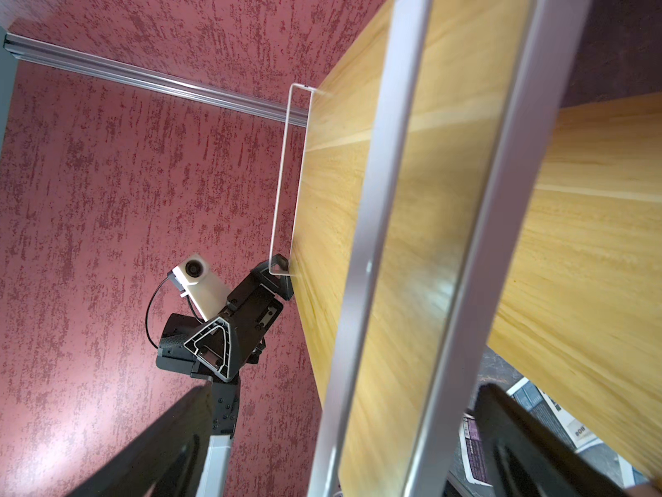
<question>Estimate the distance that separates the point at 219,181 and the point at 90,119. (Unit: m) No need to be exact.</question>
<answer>The distance is about 0.31 m.</answer>
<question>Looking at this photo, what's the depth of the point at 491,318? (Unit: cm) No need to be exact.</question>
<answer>I'd estimate 6 cm.</answer>
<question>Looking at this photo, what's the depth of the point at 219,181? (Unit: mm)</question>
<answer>It's about 758 mm away.</answer>
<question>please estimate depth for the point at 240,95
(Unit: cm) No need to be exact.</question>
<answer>Roughly 76 cm from the viewpoint.</answer>
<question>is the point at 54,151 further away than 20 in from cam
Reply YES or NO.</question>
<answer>YES</answer>
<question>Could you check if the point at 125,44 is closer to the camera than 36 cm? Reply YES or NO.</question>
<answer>NO</answer>
